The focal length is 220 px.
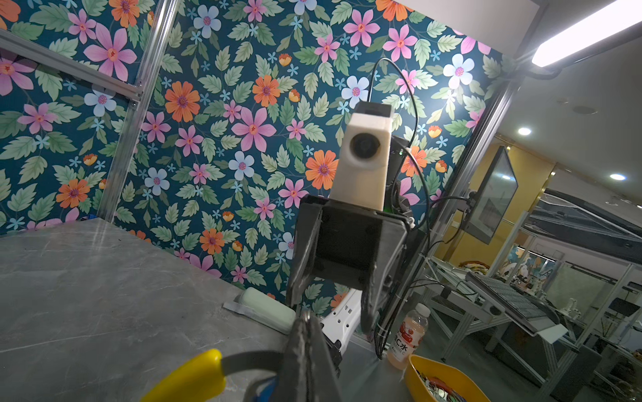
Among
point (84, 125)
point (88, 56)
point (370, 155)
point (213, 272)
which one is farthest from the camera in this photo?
point (213, 272)

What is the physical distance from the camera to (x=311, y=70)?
68.0 centimetres

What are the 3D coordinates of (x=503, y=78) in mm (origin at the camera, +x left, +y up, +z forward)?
(-557, 332, 640)

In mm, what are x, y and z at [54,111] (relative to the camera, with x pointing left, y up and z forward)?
(607, 207, 536)

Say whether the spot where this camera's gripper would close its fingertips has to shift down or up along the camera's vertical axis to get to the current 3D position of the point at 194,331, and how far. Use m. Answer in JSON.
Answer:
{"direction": "down", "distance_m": 0.221}

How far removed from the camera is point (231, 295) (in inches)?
26.40

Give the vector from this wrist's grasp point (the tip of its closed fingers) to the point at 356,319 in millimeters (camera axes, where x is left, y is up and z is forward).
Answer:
(-104, -180, 383)

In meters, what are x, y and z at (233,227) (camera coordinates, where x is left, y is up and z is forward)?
(0.257, -0.078, 0.774)

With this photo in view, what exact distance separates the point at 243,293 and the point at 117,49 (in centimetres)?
71.8

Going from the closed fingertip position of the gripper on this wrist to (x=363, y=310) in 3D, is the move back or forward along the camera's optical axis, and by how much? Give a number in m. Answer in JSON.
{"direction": "forward", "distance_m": 0.059}

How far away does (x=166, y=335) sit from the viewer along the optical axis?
472 mm

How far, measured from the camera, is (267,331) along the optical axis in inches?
23.90

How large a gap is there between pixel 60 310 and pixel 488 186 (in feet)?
3.121

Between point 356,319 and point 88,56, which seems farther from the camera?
point 88,56

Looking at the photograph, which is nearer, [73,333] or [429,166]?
[73,333]

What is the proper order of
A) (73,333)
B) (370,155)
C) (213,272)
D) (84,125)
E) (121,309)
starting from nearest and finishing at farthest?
(370,155) < (73,333) < (121,309) < (84,125) < (213,272)

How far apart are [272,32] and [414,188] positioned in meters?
0.621

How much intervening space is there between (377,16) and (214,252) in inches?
33.74

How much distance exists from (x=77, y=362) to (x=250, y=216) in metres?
0.483

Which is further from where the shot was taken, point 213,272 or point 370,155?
point 213,272

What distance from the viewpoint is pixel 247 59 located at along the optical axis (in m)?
0.691

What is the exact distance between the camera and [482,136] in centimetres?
65.2

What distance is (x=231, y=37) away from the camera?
0.687 m

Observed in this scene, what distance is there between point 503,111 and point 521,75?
0.298 ft

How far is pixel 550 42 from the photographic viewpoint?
1.652 feet

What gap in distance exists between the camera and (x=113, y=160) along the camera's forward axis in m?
0.737

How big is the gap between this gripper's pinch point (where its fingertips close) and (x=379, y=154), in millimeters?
131
